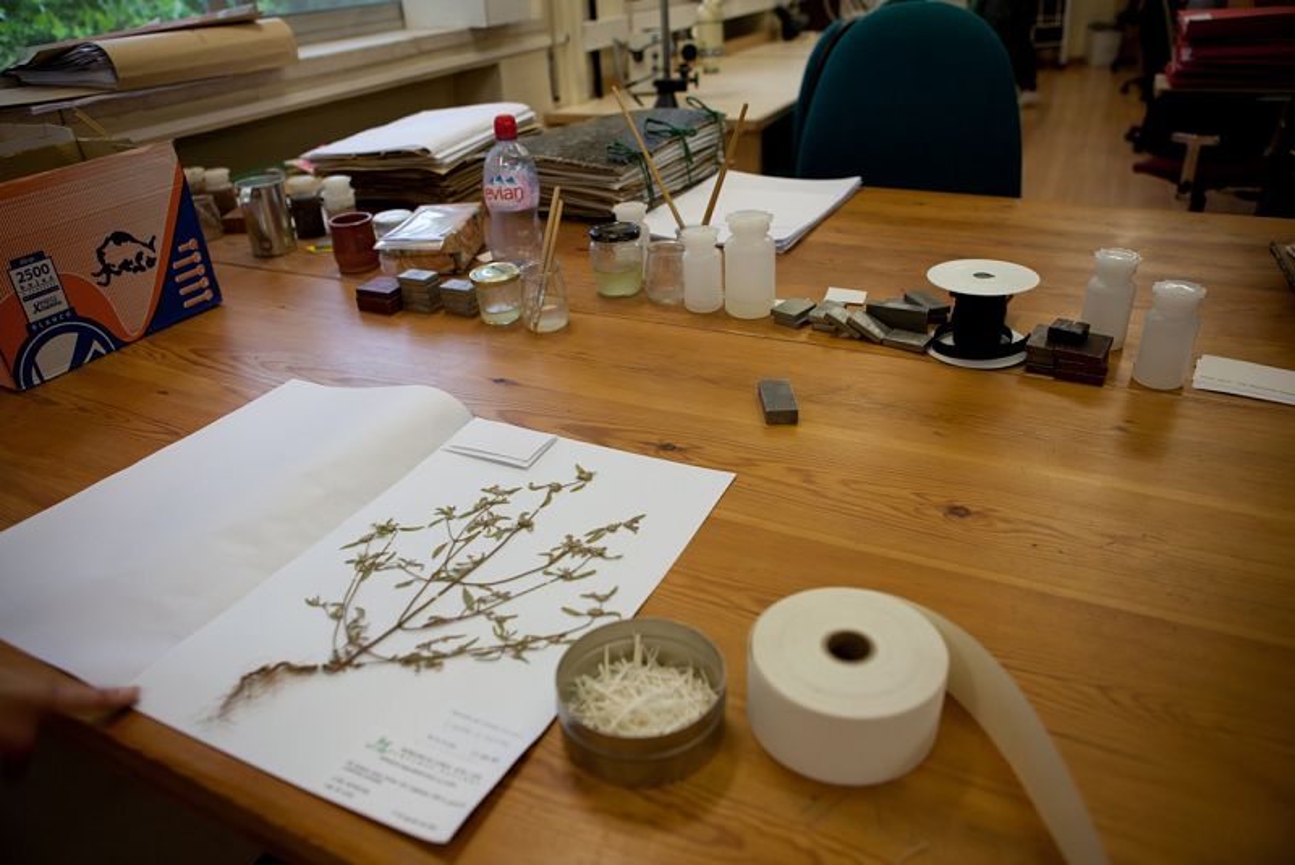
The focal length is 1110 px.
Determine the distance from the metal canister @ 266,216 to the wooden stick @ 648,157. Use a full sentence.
The real-world distance between the metal canister @ 266,216 and the wooden stick @ 648,157 is approximately 492mm.
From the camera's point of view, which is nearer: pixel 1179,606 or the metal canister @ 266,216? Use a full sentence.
In this photo, of pixel 1179,606 and the metal canister @ 266,216, the one closer to the camera is pixel 1179,606.
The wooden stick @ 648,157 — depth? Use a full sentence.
The wooden stick @ 648,157 has a depth from the camera of 1296mm.
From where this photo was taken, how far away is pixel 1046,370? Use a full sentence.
Pixel 1046,370 appears at a camera distance of 1011mm.
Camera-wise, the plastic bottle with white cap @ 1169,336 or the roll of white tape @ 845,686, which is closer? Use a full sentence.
When the plastic bottle with white cap @ 1169,336 and the roll of white tape @ 845,686 are compared by distance to the camera, the closer is the roll of white tape.
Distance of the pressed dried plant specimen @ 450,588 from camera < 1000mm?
Yes.
